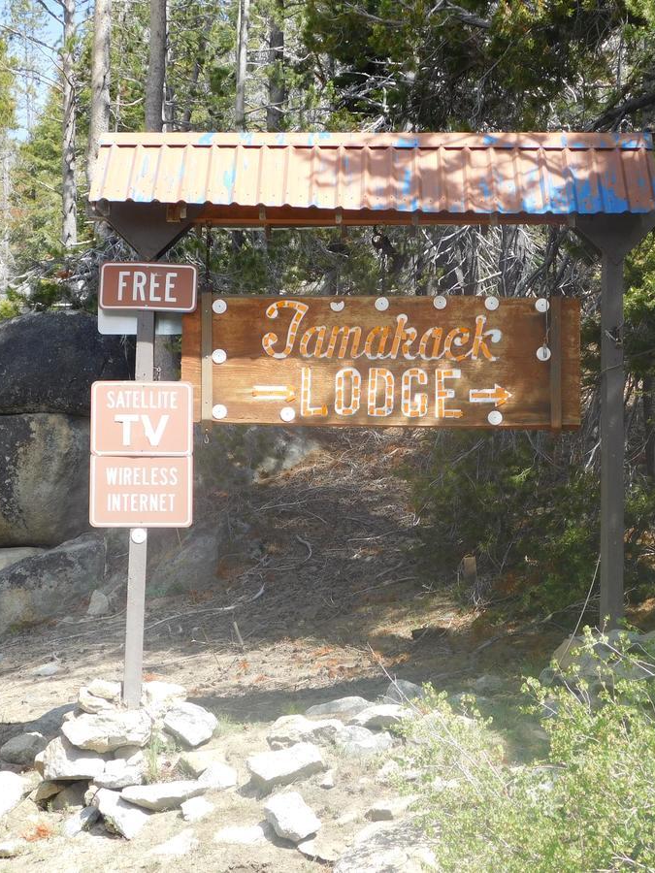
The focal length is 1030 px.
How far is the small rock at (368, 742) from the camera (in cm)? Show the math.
Edges: (335, 736), (391, 748)
Actual span ≈ 35.4 cm
Span in the image = √((391 - 335)² + (748 - 736)²) = 57 px
Depth = focal length · actual span / span in the image = 1030 · 35.4 / 57 = 639.7 cm
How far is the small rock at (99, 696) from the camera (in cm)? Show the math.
Edges: (77, 697), (121, 697)
Actual span ≈ 29.3 cm
Span in the image = 121 - 77 = 44 px
Depth = focal length · actual span / span in the image = 1030 · 29.3 / 44 = 685.9 cm
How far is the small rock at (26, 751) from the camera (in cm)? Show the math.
Edges: (0, 749), (44, 749)
Actual span ≈ 32.8 cm
Span in the image = 44 - 0 = 44 px
Depth = focal length · actual span / span in the image = 1030 · 32.8 / 44 = 767.8 cm
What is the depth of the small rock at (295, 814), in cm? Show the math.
Edges: (275, 793), (305, 841)
Actual span ≈ 30.2 cm
Span in the image = √((305 - 275)² + (841 - 793)²) = 57 px
Depth = focal length · actual span / span in the image = 1030 · 30.2 / 57 = 545.7 cm
